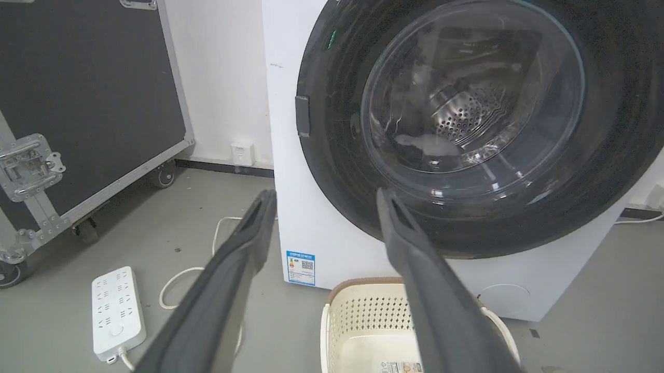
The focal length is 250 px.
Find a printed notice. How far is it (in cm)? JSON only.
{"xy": [301, 260], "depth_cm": 59.9}
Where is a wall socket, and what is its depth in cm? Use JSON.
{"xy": [240, 149], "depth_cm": 112.1}
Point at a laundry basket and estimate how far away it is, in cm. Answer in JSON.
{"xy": [367, 330], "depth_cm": 55.7}
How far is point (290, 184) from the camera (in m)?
0.495
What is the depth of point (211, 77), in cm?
100.7
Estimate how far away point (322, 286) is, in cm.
63.3
